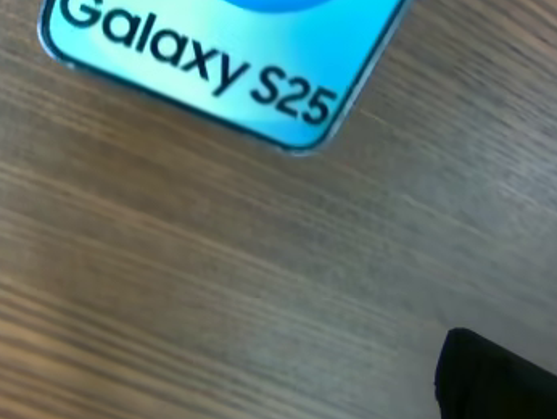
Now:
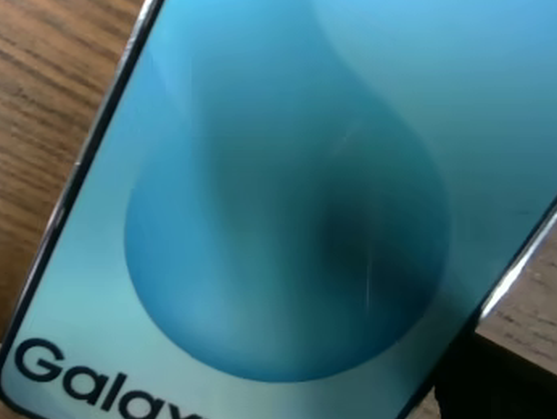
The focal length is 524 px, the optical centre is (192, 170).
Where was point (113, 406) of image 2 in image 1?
[146, 47]
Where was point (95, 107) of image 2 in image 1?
out of view
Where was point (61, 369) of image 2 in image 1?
[101, 13]
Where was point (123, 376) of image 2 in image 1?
[153, 16]
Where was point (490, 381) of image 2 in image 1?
on the gripper
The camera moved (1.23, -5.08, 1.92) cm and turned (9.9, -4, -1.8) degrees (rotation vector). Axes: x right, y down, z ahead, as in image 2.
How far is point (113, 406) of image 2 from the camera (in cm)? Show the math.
Match in image 1: (146, 47)
Lens distortion: small
Without the rotation = (146, 47) rotated by (-9.9, 4, 1.8) degrees = (186, 139)
Parallax in y = 139 - 406 = -267 px
Pixels from centre = 139 - 170 = -31 px
Depth = (focal length · move down - pixels from centre · move ahead) / parallax = (524 · (-5.08) - (-31) · 1.92) / (-267) = (-2661.92 - (-59.52)) / (-267) = -2602.4 / (-267) = 9.7 cm
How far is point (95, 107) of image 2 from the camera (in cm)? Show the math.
Match in image 1: out of view, so can't triangulate
Estimated depth ≈ 8.9 cm
